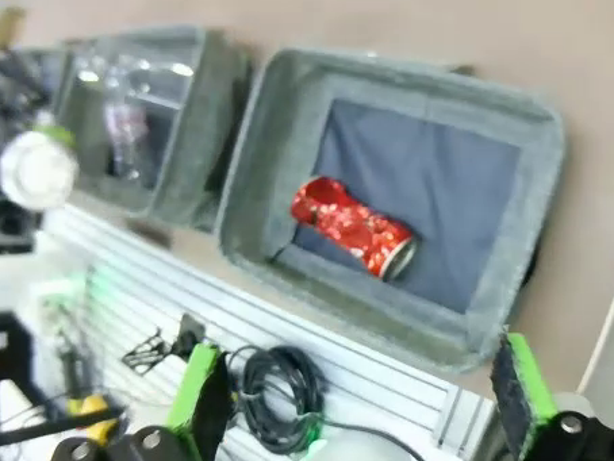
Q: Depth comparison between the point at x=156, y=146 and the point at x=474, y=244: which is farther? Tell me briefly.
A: The farther one is the point at x=156, y=146.
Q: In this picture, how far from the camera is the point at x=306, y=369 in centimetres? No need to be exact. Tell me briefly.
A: The depth is 67 cm.
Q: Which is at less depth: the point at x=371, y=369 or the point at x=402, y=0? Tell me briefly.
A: Going with the point at x=402, y=0.
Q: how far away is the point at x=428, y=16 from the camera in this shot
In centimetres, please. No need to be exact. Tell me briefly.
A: Close to 45 cm.
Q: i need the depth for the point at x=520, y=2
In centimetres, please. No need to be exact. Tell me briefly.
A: Depth: 40 cm.
